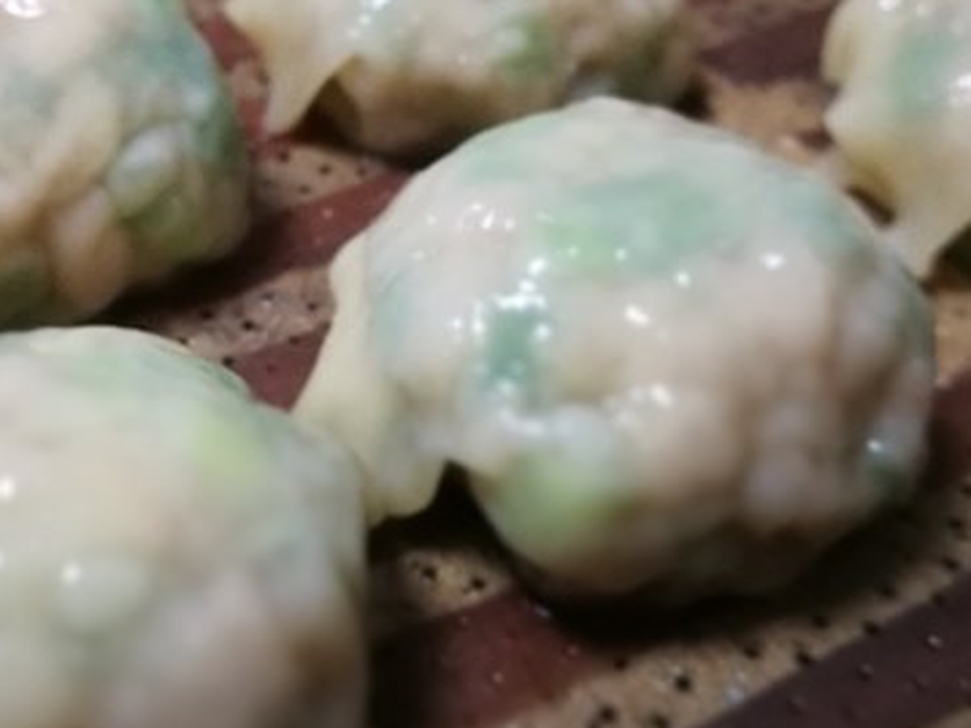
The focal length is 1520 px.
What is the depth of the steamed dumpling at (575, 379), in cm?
12.4
